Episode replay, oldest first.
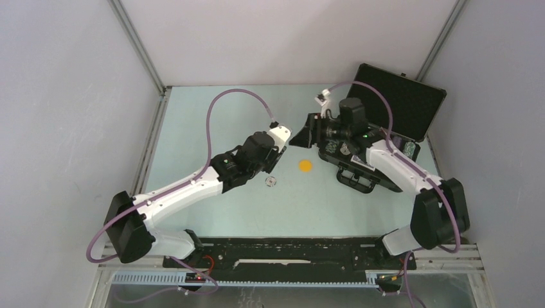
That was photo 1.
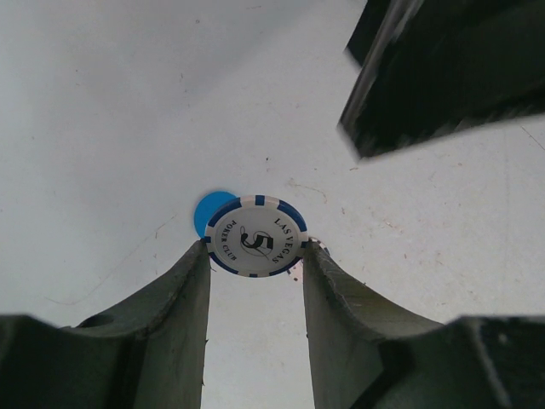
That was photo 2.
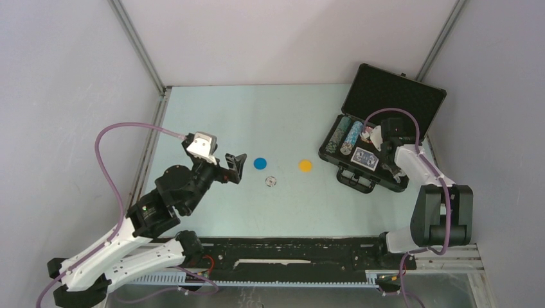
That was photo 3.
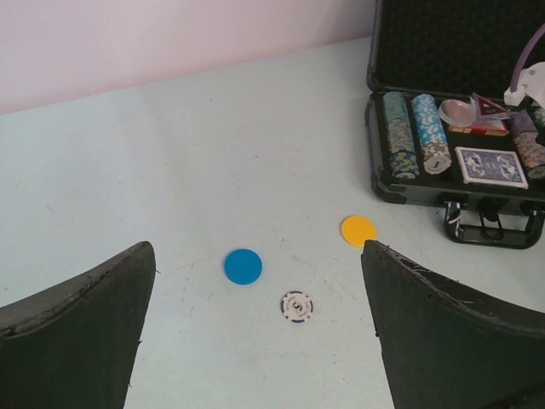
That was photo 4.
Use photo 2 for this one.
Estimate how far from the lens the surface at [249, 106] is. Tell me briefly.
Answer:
Close to 340 mm.
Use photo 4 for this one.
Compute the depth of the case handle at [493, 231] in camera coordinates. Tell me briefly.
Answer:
521 mm.
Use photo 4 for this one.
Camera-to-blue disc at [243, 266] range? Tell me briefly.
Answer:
The depth is 483 mm.
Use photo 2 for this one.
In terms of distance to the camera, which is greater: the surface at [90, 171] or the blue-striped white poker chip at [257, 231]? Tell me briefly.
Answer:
The surface at [90, 171] is more distant.
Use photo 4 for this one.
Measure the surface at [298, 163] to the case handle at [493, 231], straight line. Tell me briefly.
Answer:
Somewhere around 299 mm.
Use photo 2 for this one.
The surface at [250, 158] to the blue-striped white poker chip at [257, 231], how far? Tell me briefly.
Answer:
Just about 204 mm.
